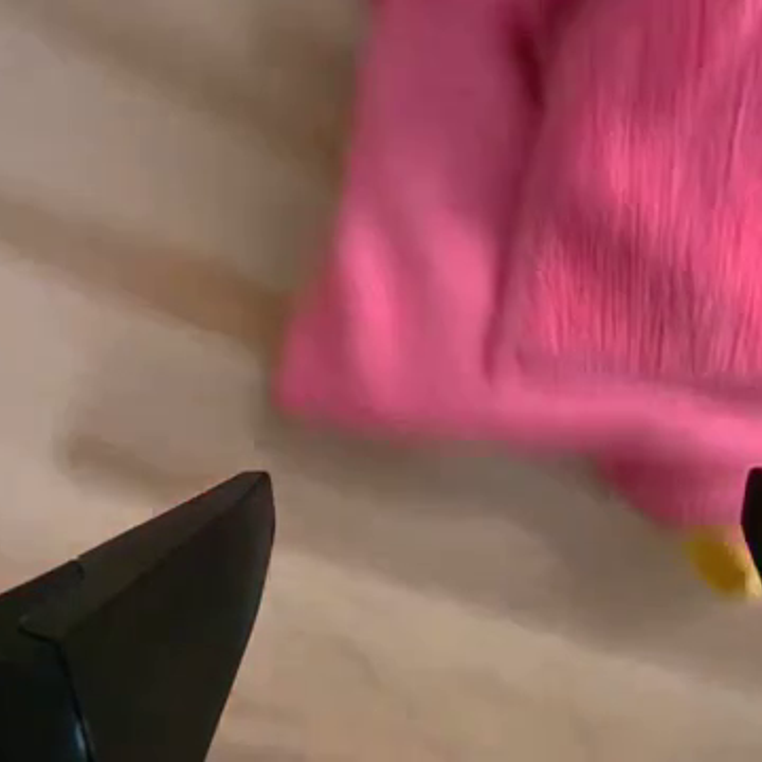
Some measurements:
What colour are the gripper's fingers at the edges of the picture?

The gripper's fingers are black.

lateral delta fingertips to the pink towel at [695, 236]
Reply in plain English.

The lateral shift required before the jaws line up with the pink towel at [695, 236] is 4.3 cm right.

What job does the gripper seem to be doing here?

Probably handling or folding a cloth

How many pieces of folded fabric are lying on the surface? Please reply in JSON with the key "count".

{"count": 1}

